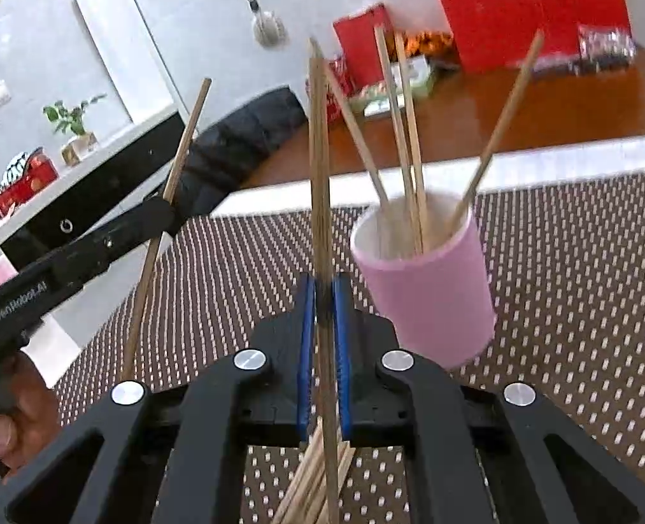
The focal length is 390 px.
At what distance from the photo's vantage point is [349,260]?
16.61 inches

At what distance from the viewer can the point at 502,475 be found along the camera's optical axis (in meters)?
0.062

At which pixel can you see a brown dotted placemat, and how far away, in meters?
[640, 335], 0.204 meters

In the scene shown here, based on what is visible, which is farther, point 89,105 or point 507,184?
point 89,105

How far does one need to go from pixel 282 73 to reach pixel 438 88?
591 mm

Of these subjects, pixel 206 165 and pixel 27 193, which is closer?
pixel 206 165

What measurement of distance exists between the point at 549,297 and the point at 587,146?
0.241m

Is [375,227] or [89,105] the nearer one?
[375,227]

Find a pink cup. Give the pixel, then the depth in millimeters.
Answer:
(424, 284), 220 millimeters

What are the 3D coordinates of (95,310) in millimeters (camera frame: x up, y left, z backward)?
(-191, 740, -1139)

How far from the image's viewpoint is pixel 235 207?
0.656 meters

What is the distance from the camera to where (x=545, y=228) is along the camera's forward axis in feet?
1.072

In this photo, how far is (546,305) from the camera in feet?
0.876

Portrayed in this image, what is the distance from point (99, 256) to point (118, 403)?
111mm

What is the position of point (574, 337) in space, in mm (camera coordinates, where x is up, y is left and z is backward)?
(-62, -177, -236)

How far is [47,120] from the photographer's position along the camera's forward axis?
1.194m

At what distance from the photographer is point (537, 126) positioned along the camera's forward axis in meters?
0.473

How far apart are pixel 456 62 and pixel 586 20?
341mm

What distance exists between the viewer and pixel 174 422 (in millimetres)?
71
